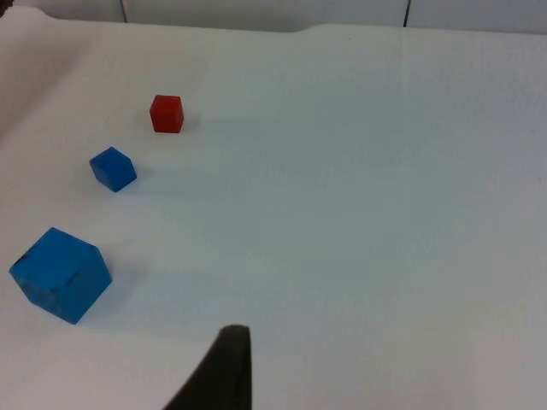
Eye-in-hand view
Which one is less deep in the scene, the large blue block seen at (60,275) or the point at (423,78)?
The large blue block seen at (60,275).
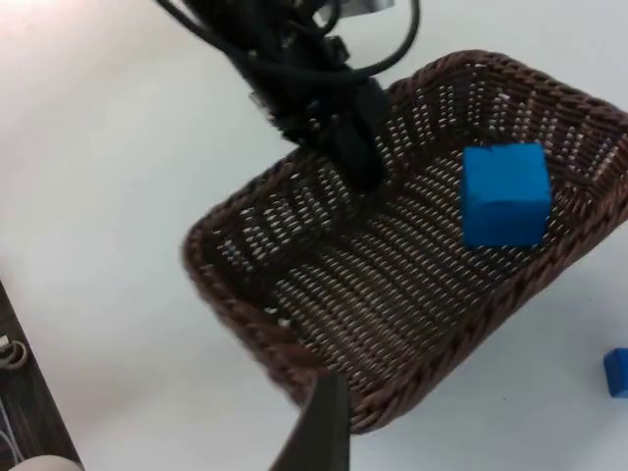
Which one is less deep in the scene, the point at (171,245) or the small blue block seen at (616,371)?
The small blue block seen at (616,371).
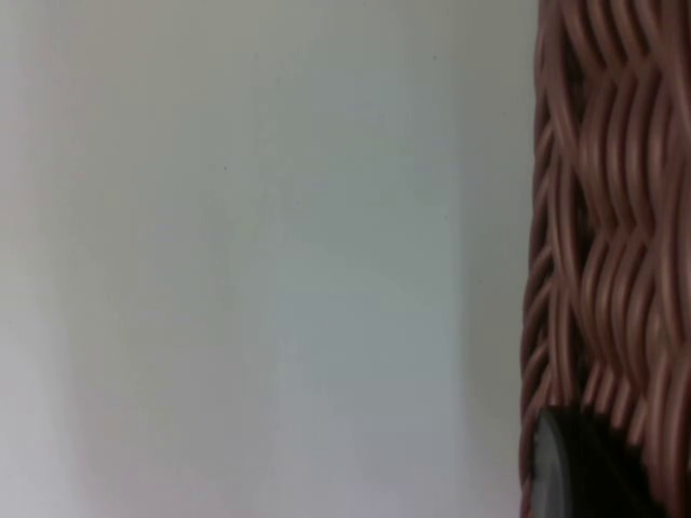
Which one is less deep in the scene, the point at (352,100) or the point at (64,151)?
The point at (64,151).
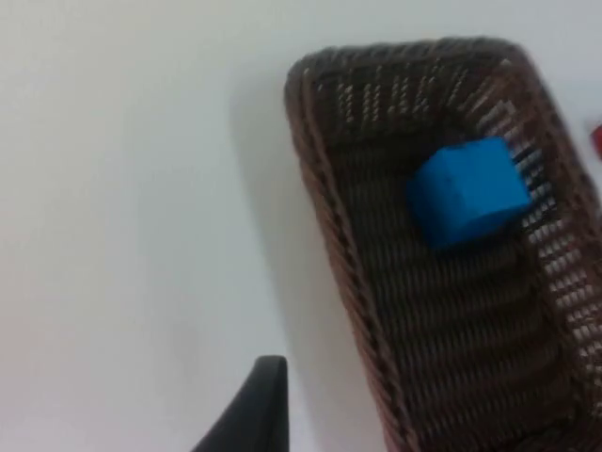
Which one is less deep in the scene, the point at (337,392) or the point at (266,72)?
The point at (337,392).
